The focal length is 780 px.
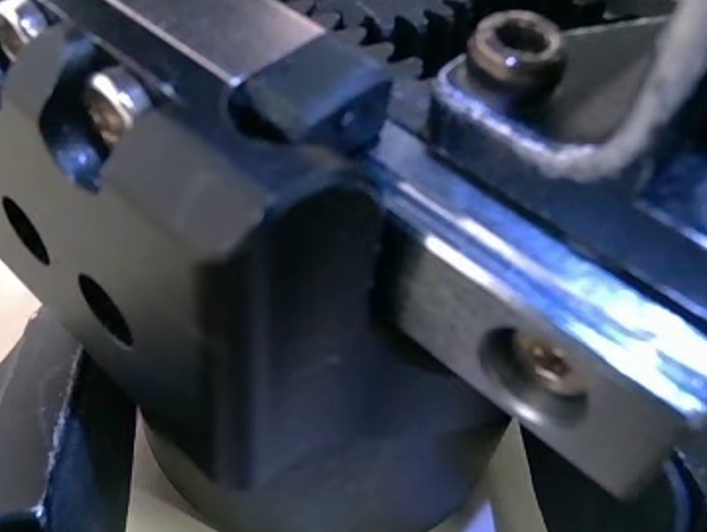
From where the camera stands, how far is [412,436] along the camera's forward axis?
2.79 inches

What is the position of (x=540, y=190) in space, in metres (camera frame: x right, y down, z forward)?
(0.012, -0.005, 0.052)

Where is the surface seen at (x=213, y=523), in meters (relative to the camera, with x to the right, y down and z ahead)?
(-0.016, 0.030, 0.090)

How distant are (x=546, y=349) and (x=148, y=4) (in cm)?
3.5

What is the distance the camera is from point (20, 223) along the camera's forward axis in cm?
5.9

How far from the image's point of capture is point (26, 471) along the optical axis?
0.192ft

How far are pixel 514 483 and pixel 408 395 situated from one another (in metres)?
0.04

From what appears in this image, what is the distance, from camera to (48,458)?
60 millimetres

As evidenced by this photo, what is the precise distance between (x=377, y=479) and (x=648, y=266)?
0.118 ft

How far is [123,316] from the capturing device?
2.23 inches

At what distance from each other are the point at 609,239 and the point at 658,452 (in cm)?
1.4

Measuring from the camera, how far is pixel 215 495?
78 millimetres

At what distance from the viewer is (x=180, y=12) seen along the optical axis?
2.01 inches

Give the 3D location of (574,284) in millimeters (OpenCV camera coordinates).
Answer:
(14, 1, 51)

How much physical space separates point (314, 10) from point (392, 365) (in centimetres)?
2.8

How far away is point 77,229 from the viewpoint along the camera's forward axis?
5.4 centimetres

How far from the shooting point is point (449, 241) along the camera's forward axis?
0.164ft
